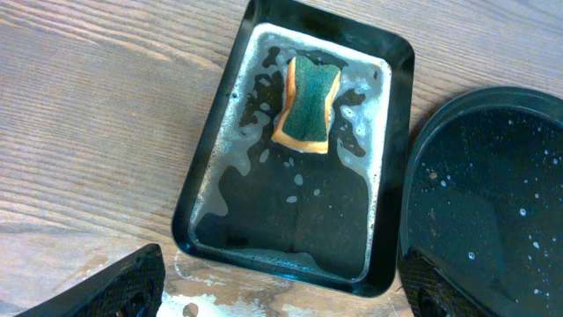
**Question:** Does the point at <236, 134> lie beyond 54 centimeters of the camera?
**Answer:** No.

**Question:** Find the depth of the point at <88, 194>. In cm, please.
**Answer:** 24.9 centimeters.

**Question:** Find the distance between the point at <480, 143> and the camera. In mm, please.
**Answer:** 332 millimeters.

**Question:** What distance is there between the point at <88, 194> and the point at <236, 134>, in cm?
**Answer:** 14.1 centimeters.

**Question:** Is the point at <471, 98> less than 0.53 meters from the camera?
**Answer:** Yes.

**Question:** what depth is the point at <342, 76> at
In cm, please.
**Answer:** 32.8 centimeters.

